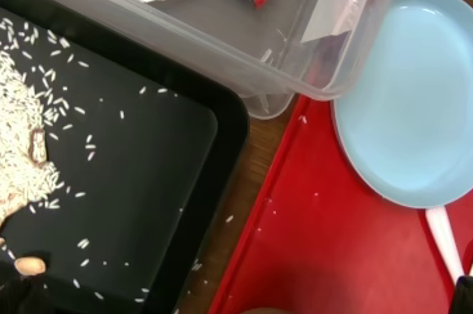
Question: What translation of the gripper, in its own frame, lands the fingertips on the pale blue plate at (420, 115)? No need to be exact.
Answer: 150mm to the right / 62mm down / 275mm forward

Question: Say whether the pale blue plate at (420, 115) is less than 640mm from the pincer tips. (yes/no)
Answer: Yes

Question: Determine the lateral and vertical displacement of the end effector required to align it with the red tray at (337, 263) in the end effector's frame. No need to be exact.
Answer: 71mm to the right / 164mm down

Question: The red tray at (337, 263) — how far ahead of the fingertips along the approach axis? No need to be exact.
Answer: 200mm

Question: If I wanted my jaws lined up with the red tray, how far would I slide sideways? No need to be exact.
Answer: 71mm to the right

